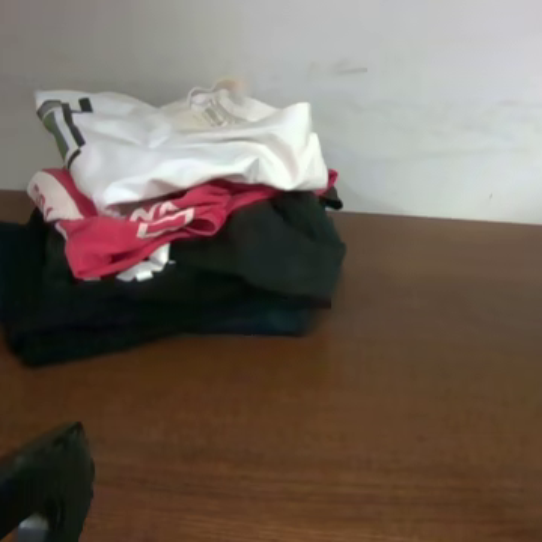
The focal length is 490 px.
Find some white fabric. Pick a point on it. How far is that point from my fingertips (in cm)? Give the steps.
Where the fingertips would meet: at (328, 445), depth ≈ 9.5 cm
White fabric: at (216, 136), depth ≈ 39.3 cm
Ahead = object depth - fingertip depth = 39.3 - 9.5 = 29.8 cm
Right of the fingertips ≈ -9.3 cm
Down from the fingertips ≈ -14.3 cm
Total distance = √(ahead² + right² + down²) = √(29.8² + (-9.3)² + (-14.3)²) = 34.3 cm
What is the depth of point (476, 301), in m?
0.460
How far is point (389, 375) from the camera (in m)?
0.367
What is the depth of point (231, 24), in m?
0.539
